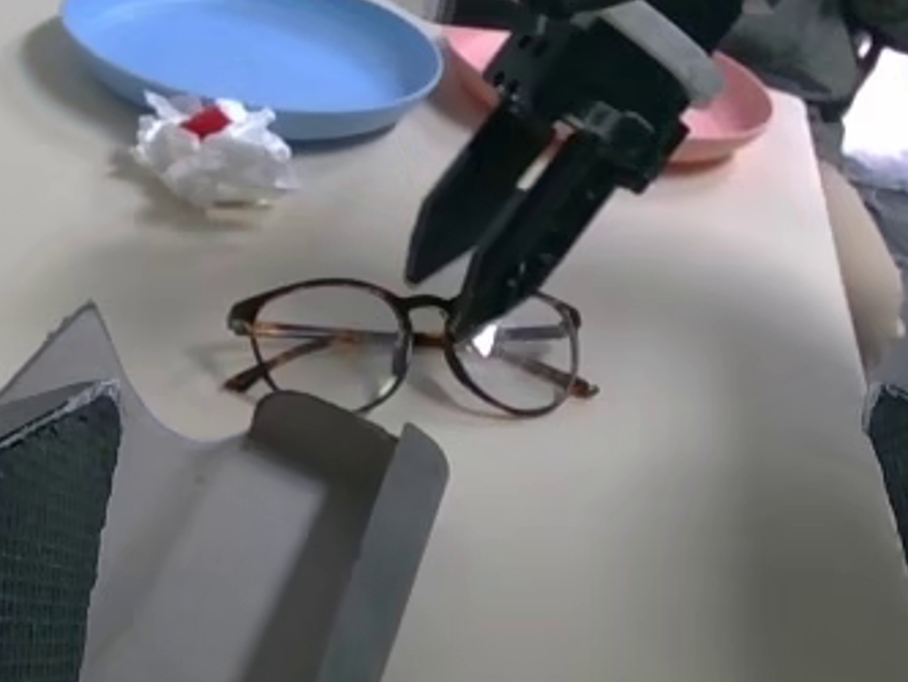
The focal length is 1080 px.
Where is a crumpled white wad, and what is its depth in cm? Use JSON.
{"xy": [211, 154], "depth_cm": 41.0}
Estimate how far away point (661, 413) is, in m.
0.370
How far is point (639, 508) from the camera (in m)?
0.328
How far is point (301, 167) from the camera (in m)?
0.477
